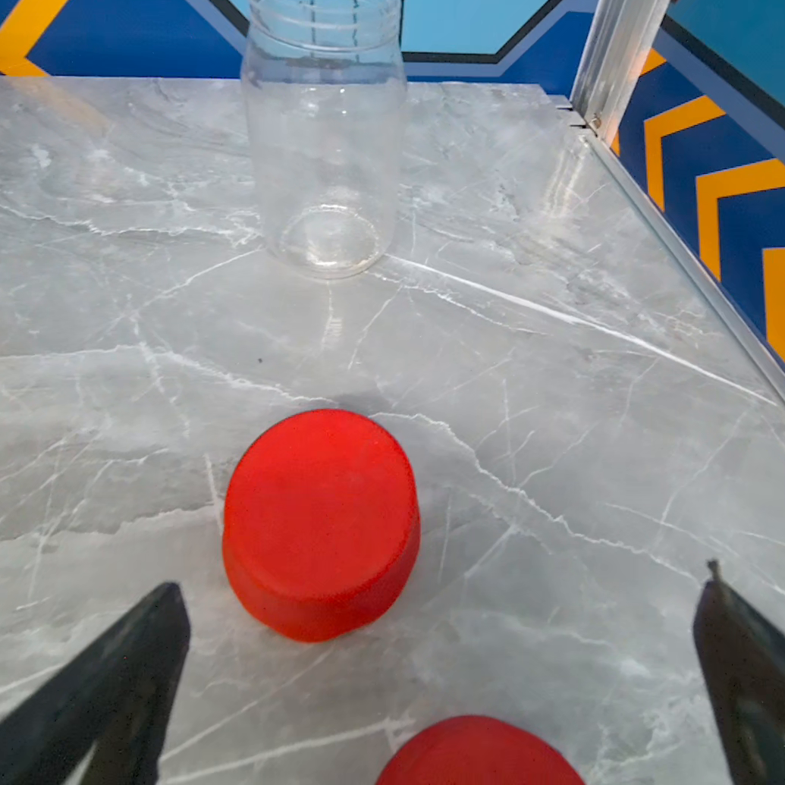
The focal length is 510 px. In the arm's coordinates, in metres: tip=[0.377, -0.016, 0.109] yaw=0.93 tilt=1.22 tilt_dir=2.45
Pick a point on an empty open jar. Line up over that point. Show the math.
Empty open jar: at (322, 111)
Spot straight below the gripper: (405, 706)
Gap right in the picture ≈ -0.052 m
Gap up in the picture ≈ 0.181 m
Picture right, in the arm's axes = (cos(yaw), sin(yaw)) = (cos(0.93), sin(0.93)) = (0.598, 0.802)
Picture up, in the arm's axes = (-sin(yaw), cos(yaw)) = (-0.802, 0.598)
Move = gap right * picture right + gap up * picture up = -0.052 * (0.598, 0.802) + 0.181 * (-0.802, 0.598) = (-0.176, 0.067) m
Goal = tip + move = (0.377, -0.016) + (-0.176, 0.067) = (0.201, 0.051) m
Distance to move = sqrt((-0.176)^2 + 0.067^2) = 0.188 m
Already lined up (within 0.02 m)? 0.188 >= 0.02, so no
